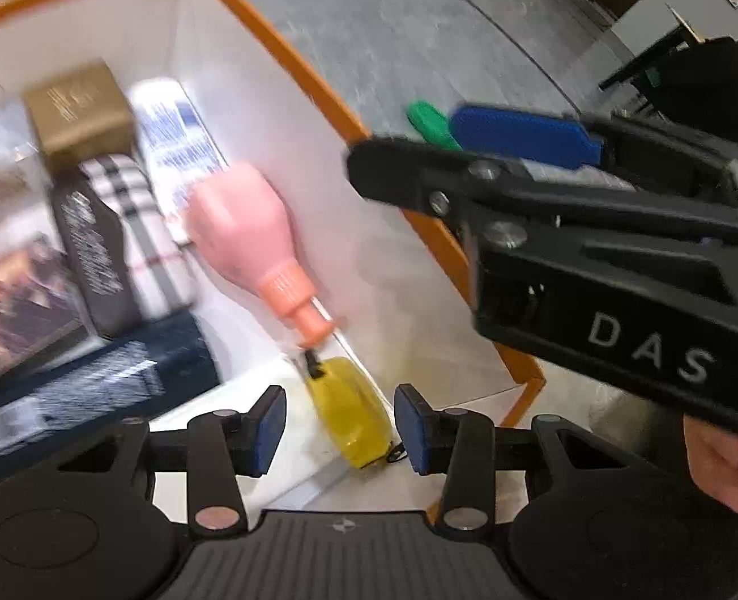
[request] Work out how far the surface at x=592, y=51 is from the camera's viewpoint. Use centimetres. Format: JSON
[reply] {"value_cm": 235.6}
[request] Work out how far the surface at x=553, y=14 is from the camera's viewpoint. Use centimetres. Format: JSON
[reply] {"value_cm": 233.4}
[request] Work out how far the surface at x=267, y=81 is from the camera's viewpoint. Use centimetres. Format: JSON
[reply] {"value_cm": 17.8}
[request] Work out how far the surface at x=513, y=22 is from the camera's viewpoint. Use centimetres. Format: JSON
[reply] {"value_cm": 177.3}
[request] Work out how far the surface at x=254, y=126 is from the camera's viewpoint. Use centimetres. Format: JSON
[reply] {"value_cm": 20.3}
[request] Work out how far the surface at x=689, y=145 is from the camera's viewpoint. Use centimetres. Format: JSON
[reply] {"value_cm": 9.4}
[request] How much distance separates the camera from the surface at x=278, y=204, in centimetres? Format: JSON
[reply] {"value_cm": 19.8}
